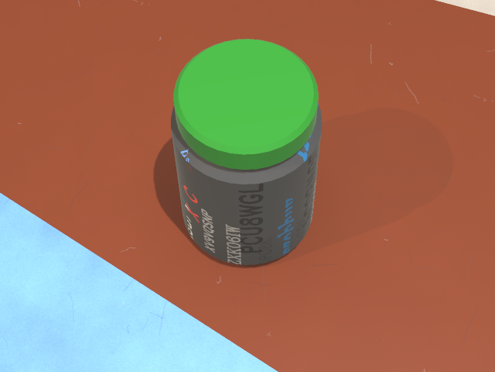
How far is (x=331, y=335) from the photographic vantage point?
42.3 centimetres

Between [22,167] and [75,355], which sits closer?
[75,355]

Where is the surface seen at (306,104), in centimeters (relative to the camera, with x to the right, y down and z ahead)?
(2.4, -3.3, 37.1)

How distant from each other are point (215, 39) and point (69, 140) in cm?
10.2

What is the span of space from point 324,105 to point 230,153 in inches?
5.64

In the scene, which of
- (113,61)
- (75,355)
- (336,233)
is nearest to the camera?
(75,355)

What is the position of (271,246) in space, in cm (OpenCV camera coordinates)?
(1.1, 2.8, 42.5)

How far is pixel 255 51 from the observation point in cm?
38.6

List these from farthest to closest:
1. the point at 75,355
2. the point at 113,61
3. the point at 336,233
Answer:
the point at 113,61
the point at 336,233
the point at 75,355

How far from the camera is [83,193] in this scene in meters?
0.47

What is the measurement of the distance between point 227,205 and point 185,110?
4.7cm

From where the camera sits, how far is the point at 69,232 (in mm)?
453

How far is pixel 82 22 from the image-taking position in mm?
526

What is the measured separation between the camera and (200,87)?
37.6cm

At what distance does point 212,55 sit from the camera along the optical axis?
1.263ft

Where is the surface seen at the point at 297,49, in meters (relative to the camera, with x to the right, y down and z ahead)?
(0.028, -0.077, 0.514)

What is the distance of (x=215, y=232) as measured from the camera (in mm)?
417

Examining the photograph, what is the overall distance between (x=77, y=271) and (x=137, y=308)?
0.04 metres

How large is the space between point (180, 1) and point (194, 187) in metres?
0.18

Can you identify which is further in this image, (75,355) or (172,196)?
(172,196)

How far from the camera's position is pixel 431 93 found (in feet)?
1.63

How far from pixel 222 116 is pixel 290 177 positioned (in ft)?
0.13
